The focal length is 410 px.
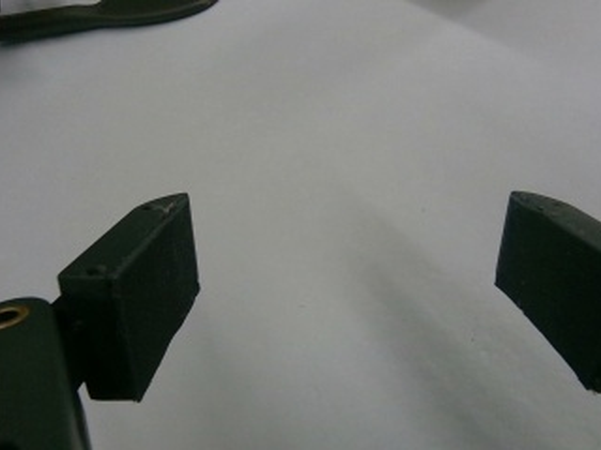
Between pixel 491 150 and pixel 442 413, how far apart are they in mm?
114

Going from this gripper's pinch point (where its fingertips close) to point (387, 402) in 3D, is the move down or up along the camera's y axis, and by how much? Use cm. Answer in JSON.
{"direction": "down", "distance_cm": 5.3}

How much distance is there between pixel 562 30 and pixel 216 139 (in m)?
0.193

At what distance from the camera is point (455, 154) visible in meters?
0.185

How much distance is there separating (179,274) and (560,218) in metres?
0.085

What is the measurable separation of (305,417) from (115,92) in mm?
247

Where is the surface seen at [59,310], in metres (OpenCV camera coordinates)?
(-0.042, 0.015, 0.073)

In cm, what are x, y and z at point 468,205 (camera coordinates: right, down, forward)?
(7.1, -0.8, 17.0)

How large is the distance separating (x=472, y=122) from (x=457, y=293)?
3.44 inches

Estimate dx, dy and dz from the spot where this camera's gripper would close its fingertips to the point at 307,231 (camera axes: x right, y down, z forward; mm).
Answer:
(-11, -6, 74)

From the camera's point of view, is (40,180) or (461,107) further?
(40,180)

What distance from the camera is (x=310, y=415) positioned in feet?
0.478

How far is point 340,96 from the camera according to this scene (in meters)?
0.224

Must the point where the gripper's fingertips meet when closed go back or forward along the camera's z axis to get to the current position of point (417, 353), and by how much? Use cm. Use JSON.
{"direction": "forward", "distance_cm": 3.4}

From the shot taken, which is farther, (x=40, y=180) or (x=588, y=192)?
(x=40, y=180)

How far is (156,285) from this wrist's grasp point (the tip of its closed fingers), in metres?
0.051

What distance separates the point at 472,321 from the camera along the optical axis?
0.146 metres

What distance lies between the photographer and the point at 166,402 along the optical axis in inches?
6.44

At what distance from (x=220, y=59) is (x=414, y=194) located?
0.553 feet

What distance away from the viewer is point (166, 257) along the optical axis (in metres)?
0.088

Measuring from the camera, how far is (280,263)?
18.1cm

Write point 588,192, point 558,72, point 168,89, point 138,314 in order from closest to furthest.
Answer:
point 138,314, point 588,192, point 558,72, point 168,89

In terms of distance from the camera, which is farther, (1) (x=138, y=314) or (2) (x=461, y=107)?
(2) (x=461, y=107)

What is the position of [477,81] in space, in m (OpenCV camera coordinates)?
(0.090, -0.073, 0.203)

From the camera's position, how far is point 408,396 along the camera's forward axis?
0.458ft

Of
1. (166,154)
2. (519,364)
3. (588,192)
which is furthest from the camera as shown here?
(166,154)

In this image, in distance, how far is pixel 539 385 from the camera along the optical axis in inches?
5.10
